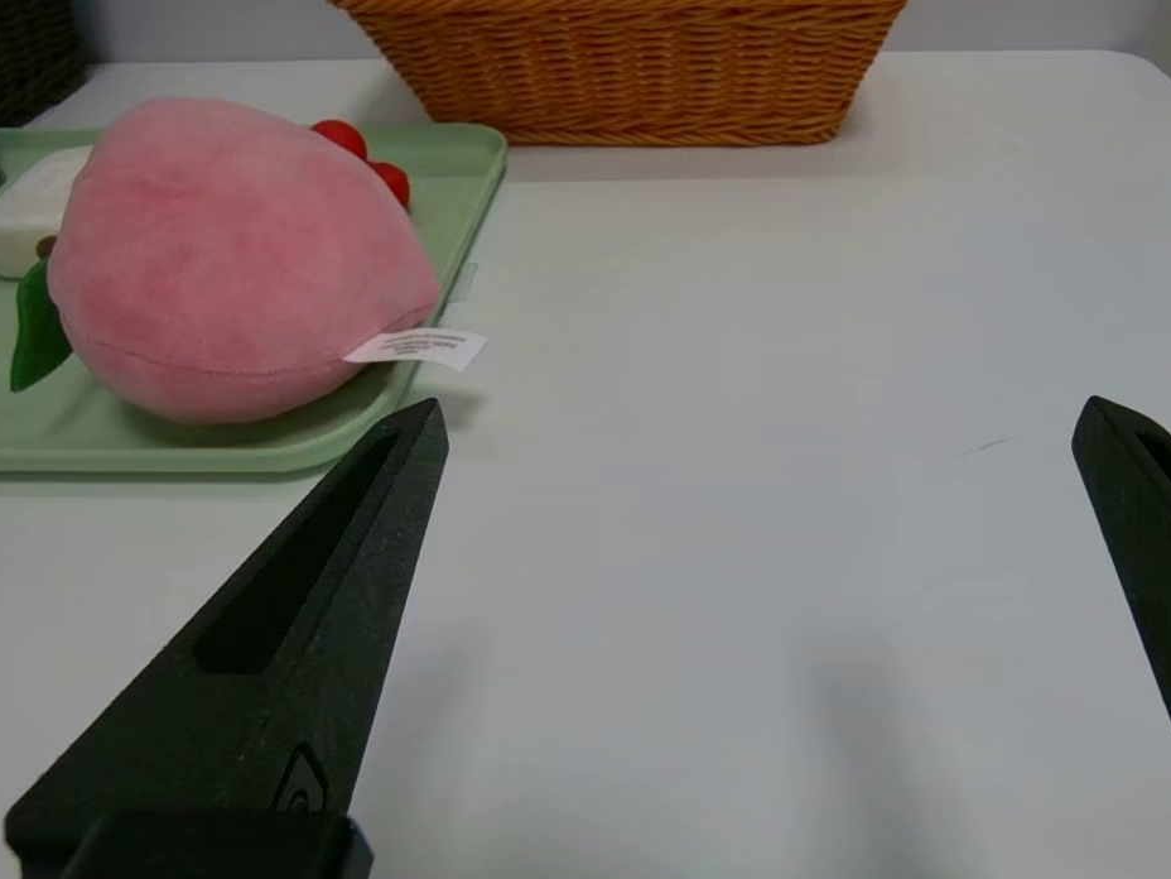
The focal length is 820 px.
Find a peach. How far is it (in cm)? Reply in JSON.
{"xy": [231, 259], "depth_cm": 23.3}
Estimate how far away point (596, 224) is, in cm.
38.3
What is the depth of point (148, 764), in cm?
6.7
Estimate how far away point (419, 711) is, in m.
0.19
